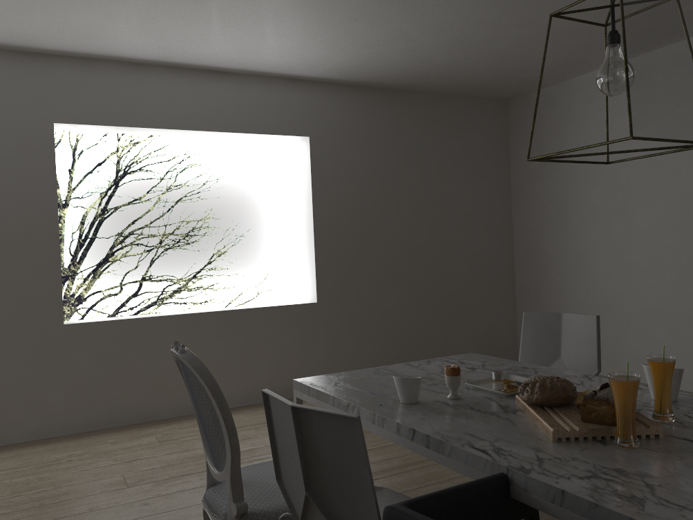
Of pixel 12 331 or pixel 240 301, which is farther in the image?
pixel 240 301

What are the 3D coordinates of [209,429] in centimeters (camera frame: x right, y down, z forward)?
(-38, 47, 169)

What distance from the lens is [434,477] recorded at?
283cm

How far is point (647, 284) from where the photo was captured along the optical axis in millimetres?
4430

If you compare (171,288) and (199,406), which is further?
(171,288)

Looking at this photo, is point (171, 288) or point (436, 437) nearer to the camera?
point (436, 437)

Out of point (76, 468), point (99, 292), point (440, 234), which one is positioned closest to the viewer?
point (76, 468)

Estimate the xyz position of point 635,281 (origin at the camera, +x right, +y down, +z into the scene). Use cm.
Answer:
(213, 15, 451)

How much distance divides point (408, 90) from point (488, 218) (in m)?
1.34

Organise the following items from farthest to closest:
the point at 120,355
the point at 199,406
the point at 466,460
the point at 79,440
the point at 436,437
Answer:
the point at 120,355, the point at 79,440, the point at 199,406, the point at 436,437, the point at 466,460

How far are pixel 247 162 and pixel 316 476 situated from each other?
12.5 feet

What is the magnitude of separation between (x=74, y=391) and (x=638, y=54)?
12.1 feet

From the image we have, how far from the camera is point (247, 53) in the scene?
3973 mm

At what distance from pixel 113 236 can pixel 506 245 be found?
10.9ft

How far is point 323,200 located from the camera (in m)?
4.70

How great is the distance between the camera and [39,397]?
377cm

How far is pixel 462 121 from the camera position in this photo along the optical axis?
5.34 metres

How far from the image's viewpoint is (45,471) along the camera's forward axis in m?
3.16

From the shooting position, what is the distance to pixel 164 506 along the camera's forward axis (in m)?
2.64

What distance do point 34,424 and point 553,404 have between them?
330 cm

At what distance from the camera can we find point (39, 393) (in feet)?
12.4

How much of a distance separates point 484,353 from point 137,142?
336 cm

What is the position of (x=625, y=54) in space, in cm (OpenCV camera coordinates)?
(60, -45, 133)
